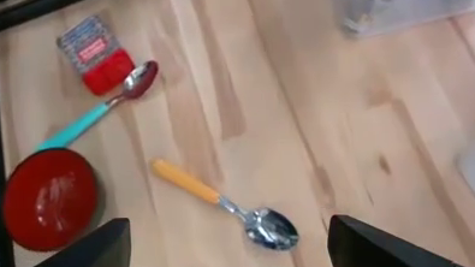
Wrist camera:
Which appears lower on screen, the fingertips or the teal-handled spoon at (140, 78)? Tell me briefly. In the camera image, the fingertips appear lower than the teal-handled spoon at (140, 78).
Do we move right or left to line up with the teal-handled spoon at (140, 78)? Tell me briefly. Going by the photo, left.
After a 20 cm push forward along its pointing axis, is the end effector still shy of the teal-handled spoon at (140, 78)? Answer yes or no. Yes
